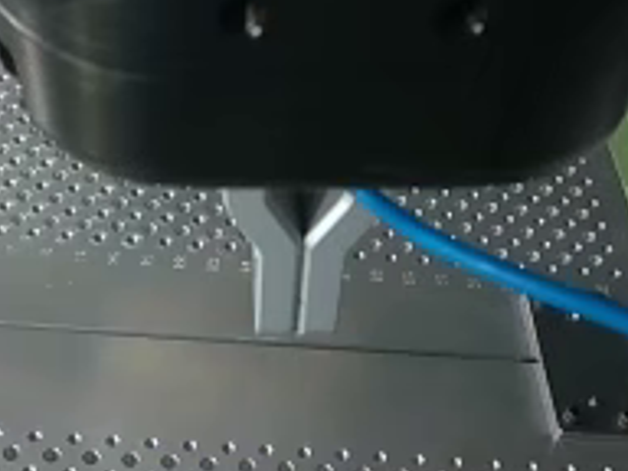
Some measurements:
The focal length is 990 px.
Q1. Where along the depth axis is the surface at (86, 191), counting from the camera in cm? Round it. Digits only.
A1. 62

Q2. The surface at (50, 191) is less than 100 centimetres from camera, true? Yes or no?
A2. yes

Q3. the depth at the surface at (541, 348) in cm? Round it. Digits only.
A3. 58

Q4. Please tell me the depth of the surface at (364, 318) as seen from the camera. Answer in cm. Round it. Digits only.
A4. 58

